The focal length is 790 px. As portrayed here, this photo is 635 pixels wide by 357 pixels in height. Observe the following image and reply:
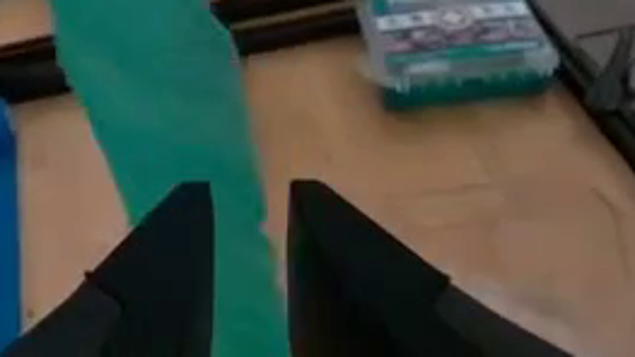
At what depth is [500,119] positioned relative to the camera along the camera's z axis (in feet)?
2.320

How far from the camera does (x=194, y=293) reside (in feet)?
0.248

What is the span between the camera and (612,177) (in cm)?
66.7

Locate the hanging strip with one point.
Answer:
(242,343)

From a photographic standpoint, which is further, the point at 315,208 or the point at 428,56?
the point at 428,56

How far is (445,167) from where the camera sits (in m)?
0.675

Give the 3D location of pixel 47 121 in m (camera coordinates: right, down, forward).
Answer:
(-0.258, -0.052, 0.716)

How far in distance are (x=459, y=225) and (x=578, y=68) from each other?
194mm

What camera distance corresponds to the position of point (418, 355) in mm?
65

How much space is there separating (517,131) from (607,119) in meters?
0.068

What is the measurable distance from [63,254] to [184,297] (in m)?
0.586

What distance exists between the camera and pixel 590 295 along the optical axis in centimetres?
60.2

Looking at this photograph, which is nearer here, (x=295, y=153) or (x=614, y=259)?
(x=614, y=259)

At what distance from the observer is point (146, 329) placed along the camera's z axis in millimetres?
65

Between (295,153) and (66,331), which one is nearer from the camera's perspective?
(66,331)

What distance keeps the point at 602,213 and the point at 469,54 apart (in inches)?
6.41

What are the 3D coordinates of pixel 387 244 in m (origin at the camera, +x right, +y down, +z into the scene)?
(0.007, 0.007, 0.087)

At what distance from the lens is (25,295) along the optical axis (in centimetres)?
59.8
